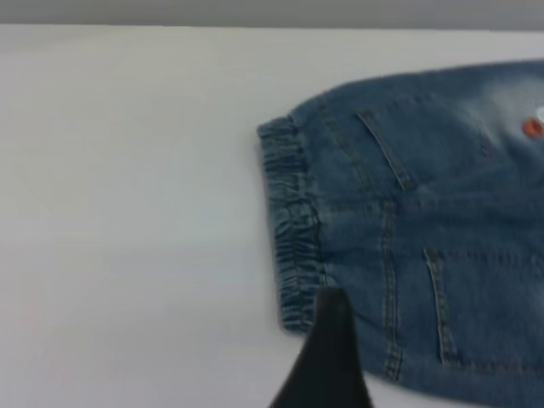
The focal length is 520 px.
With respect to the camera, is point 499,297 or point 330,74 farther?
point 330,74

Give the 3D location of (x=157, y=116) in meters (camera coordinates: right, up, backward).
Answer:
(-0.137, 0.107, -0.596)

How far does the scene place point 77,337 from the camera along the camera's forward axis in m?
0.439

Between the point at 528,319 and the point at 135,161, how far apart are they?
411 millimetres

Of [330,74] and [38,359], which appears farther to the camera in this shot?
[330,74]

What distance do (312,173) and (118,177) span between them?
20.1cm

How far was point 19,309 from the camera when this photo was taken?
45.1 cm

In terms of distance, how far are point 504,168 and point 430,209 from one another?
0.110m

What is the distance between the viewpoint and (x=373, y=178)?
21.39 inches

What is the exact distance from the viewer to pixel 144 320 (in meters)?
0.452

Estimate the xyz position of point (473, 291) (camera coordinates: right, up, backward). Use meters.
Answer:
(0.178, -0.074, -0.476)

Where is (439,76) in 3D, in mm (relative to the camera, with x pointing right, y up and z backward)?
(200, 166, -647)

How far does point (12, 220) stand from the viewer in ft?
1.651

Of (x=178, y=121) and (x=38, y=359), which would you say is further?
(x=178, y=121)

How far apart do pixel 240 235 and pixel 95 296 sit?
14.1 cm

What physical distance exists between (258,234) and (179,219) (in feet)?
0.262

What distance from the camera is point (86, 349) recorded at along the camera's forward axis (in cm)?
43.4

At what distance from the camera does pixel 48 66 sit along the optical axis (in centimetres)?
63.6

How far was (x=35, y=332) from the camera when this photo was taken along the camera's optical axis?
44.0cm

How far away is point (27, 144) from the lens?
0.561 meters

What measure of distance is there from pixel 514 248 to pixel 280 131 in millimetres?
266
